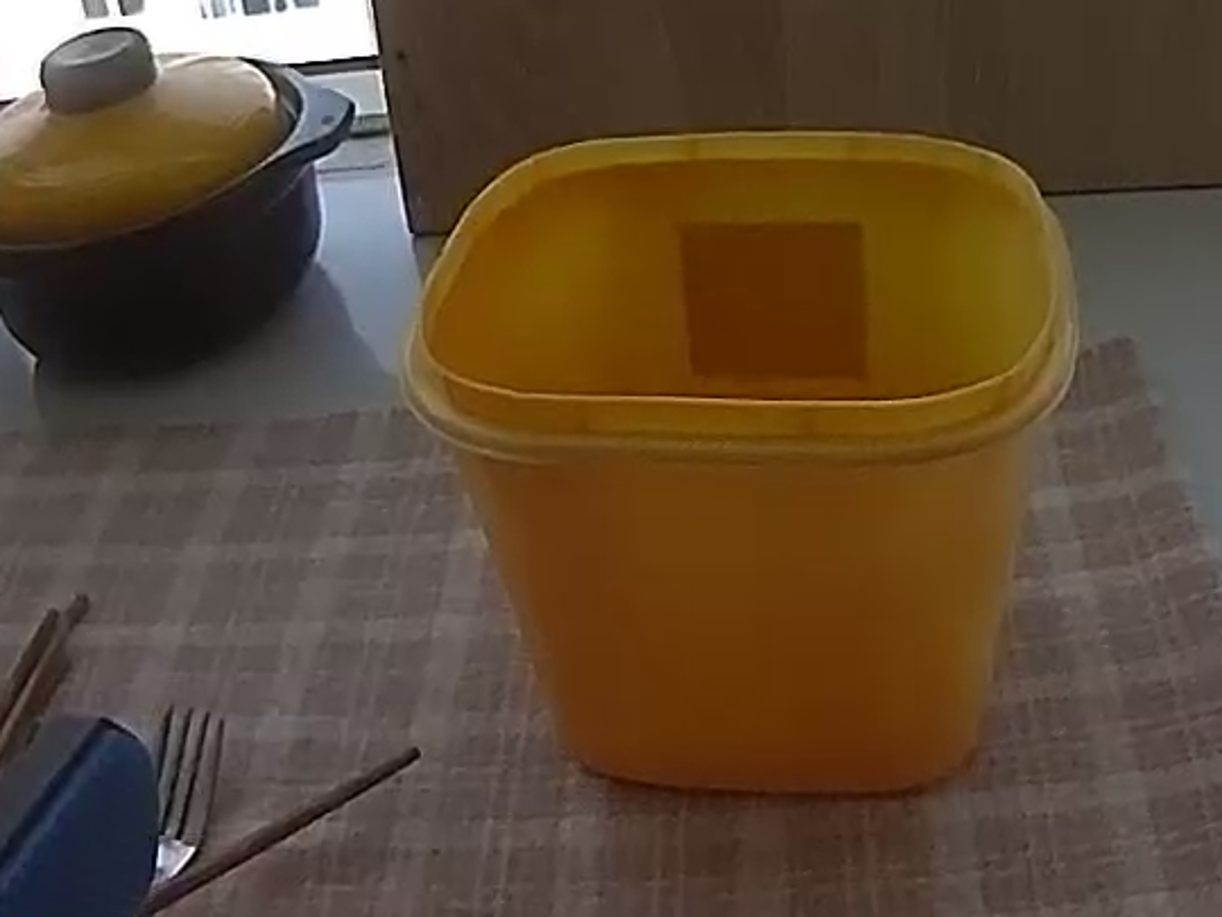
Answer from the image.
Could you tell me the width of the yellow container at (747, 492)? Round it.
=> Approx. 12 centimetres.
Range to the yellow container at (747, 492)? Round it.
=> Approx. 28 centimetres.
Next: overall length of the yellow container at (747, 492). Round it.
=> Approx. 17 centimetres.
